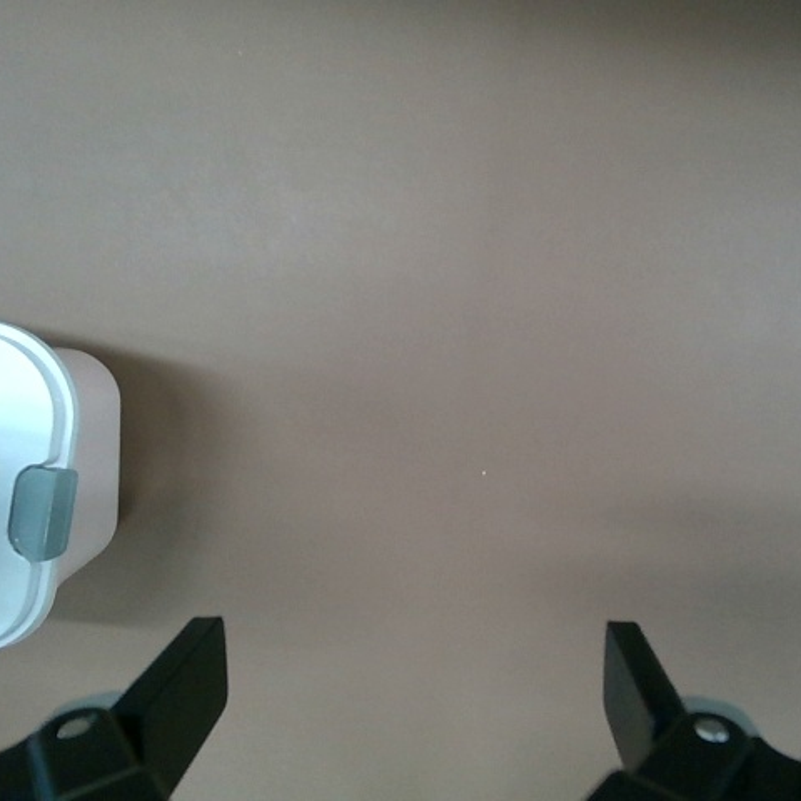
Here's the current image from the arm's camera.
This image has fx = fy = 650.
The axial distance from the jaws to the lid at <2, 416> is 27.9 cm.
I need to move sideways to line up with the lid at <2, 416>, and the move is 30.2 cm left.
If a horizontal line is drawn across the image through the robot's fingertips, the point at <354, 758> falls below it.
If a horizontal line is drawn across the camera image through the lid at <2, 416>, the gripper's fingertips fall below it.
